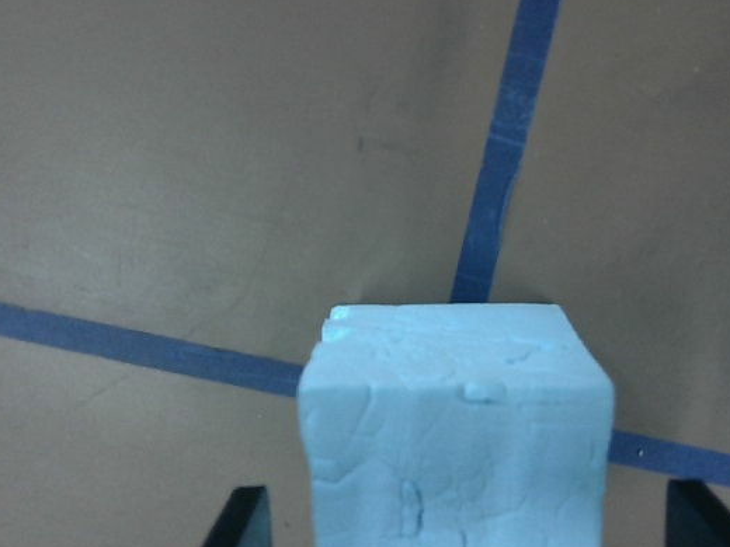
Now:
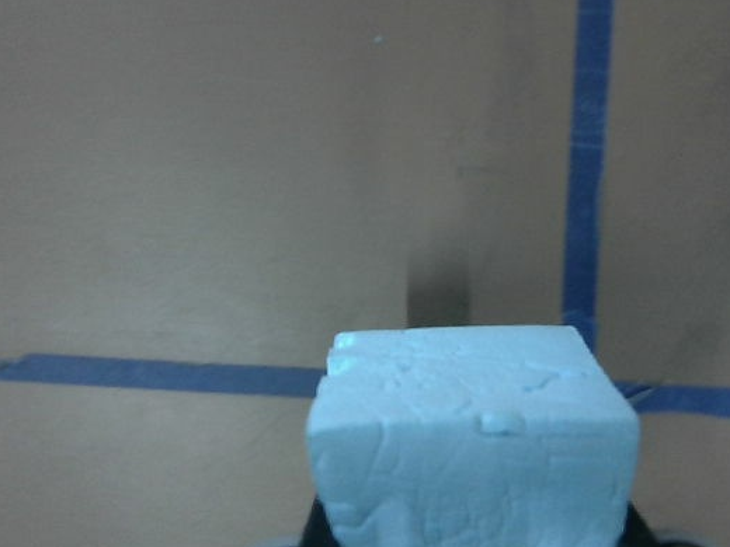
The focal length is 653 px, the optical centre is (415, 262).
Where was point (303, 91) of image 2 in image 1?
[193, 14]
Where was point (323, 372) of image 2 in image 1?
[172, 339]
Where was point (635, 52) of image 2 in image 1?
[577, 45]
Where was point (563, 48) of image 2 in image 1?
[499, 24]
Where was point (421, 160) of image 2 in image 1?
[319, 121]
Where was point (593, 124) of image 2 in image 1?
[516, 117]
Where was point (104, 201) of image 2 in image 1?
out of view
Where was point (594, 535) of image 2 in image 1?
moved
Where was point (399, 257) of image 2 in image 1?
[277, 226]
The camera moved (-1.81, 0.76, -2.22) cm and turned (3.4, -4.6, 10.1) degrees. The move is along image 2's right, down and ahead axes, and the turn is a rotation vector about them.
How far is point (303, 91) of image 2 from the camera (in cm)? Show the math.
Same point in image 1: (193, 14)
Lens distortion: small
Without the rotation = (193, 14) rotated by (-3.4, 4.6, -10.1) degrees = (219, 99)
Disparity in x = 219 − 303 = -84 px
Pixels from centre = 219 − 415 = -196 px
Depth = (focal length × move right − pixels from centre × move ahead) / disparity = (653 × (-1.81) − (-196) × (-2.22)) / (-84) = (-1181.93 − 435.12) / (-84) = -1617.05 / (-84) = 19.3 cm
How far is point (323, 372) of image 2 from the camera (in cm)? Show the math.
Same point in image 1: (172, 339)
Lens distortion: small
Without the rotation = (172, 339) rotated by (-3.4, 4.6, -10.1) degrees = (248, 412)
Disparity in x = 248 − 323 = -75 px
Pixels from centre = 248 − 415 = -167 px
Depth = (focal length × move right − pixels from centre × move ahead) / disparity = (653 × (-1.81) − (-167) × (-2.22)) / (-75) = (-1181.93 − 370.74) / (-75) = -1552.67 / (-75) = 20.7 cm
